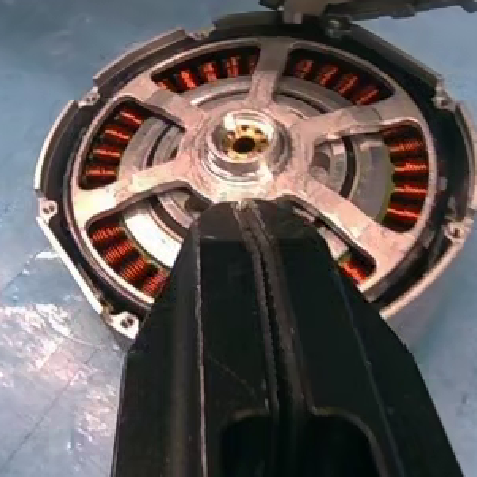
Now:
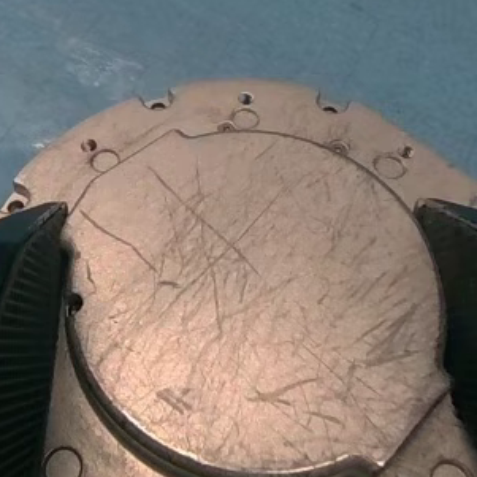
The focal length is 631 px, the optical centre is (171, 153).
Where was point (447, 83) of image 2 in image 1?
out of view
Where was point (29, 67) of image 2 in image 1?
[139, 6]
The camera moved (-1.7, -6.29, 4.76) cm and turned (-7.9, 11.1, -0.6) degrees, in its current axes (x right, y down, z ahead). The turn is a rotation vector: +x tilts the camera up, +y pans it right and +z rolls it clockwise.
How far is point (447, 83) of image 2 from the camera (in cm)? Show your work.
Match in image 1: out of view, so can't triangulate
Depth ≈ 16.7 cm
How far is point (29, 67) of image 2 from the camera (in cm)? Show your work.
Match in image 1: (139, 6)
Lens distortion: small
With the camera's turn undone = (139, 6) rotated by (7.9, -11.1, 0.6) degrees = (11, -97)
Parallax in y = -97 - 67 = -164 px
Pixels from centre = -97 - 153 = -250 px
Depth = (focal length * move down - pixels from centre * move ahead) / parallax = (631 * (-6.29) - (-250) * 4.76) / (-164) = (-3968.99 - (-1190)) / (-164) = -2778.99 / (-164) = 16.9 cm
